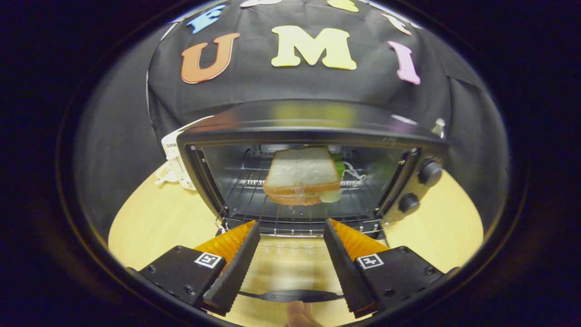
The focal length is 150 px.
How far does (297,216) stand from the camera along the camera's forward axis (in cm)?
21.3

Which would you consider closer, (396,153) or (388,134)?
(388,134)

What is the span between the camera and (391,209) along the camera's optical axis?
15.9 centimetres

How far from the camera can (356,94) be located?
0.470 m

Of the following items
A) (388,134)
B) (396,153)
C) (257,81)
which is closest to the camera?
(388,134)

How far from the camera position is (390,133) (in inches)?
4.15

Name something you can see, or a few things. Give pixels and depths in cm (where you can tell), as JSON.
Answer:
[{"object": "sandwich", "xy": [303, 177]}, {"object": "lowered door", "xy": [290, 258], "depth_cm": 17.4}, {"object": "open toaster oven", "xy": [308, 131], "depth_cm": 11.1}]

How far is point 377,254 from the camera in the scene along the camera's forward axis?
6.3 centimetres

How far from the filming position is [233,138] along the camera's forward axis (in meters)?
0.116

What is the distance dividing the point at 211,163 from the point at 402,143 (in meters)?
0.222

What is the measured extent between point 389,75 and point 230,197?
2.471 feet

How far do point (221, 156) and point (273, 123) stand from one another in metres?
0.123

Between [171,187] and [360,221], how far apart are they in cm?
47.3

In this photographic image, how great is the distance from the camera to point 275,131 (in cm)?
11.2

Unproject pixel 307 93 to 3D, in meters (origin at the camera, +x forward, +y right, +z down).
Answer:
(0.477, 0.046, -0.304)

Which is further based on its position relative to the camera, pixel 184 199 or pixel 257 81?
pixel 257 81

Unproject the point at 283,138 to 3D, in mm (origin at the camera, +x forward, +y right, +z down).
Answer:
(114, -9, -25)

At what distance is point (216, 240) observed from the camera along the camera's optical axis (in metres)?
0.092
